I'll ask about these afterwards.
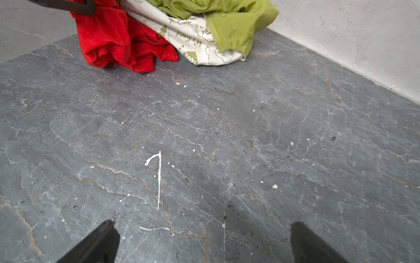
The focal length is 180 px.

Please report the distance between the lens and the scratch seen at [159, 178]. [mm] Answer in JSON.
{"estimate_mm": 221}
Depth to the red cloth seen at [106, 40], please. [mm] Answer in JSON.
{"estimate_mm": 237}
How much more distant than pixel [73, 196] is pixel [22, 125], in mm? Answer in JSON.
{"estimate_mm": 45}
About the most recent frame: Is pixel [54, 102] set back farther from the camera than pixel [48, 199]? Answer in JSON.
{"estimate": true}
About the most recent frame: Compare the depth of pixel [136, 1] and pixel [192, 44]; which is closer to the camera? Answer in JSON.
{"estimate": "pixel [136, 1]"}
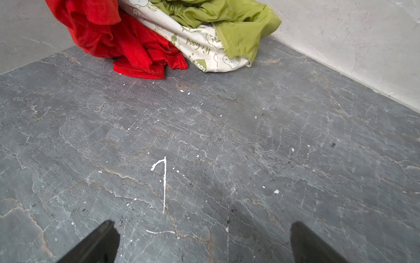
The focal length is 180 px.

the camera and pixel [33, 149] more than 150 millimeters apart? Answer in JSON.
{"estimate": true}
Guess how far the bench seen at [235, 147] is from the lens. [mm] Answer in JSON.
{"estimate_mm": 263}
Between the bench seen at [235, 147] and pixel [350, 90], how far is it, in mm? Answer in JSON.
{"estimate_mm": 259}
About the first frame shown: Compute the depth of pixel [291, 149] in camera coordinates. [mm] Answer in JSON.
{"estimate_mm": 253}
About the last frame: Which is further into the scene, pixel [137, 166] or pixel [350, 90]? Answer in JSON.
{"estimate": "pixel [350, 90]"}
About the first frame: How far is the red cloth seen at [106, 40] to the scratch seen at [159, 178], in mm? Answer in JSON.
{"estimate_mm": 192}
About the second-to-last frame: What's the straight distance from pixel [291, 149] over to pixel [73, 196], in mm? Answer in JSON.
{"estimate_mm": 283}
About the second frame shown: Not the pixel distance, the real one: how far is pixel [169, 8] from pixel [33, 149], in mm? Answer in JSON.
{"estimate_mm": 280}
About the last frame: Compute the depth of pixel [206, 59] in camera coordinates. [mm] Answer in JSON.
{"estimate_mm": 316}
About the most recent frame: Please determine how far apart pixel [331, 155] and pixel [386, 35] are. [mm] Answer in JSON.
{"estimate_mm": 243}
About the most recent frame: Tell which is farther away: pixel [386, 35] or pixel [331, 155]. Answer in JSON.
{"estimate": "pixel [386, 35]"}
